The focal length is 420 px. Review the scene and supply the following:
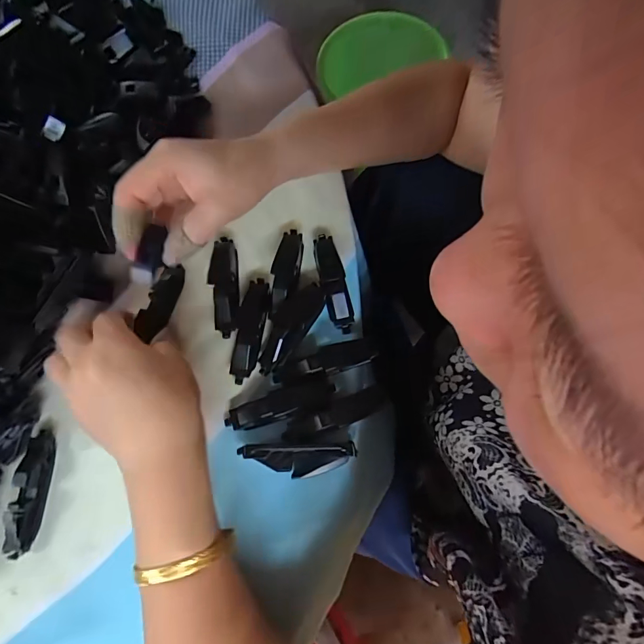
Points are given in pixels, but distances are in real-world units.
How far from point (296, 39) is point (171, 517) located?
3.807ft

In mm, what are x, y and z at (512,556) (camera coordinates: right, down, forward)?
(106, 130, 231)

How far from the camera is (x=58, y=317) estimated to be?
0.32 metres

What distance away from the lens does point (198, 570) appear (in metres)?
0.22

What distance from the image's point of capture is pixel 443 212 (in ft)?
1.39

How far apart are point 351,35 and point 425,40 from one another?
0.959ft

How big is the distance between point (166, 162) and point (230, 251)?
8.8 centimetres

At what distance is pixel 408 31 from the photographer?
1.16 meters

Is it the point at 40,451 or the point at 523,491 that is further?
the point at 40,451

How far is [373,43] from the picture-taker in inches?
44.21

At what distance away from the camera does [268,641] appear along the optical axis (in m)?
0.23

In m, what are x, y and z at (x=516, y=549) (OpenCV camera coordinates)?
(0.107, 0.126, 0.230)

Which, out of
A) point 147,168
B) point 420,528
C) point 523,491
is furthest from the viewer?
point 420,528

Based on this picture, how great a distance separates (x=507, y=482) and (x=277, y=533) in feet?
0.50

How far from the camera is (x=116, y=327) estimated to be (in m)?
0.27

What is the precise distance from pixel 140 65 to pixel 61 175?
125 mm

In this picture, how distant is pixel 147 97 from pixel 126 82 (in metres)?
0.02

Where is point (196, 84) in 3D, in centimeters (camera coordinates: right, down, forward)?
(-11.8, -22.3, 38.9)

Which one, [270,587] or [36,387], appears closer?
[270,587]

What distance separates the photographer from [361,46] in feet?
3.65

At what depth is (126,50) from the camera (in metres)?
0.36

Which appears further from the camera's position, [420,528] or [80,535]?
[420,528]

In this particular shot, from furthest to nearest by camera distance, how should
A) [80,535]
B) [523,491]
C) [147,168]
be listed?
[80,535], [147,168], [523,491]
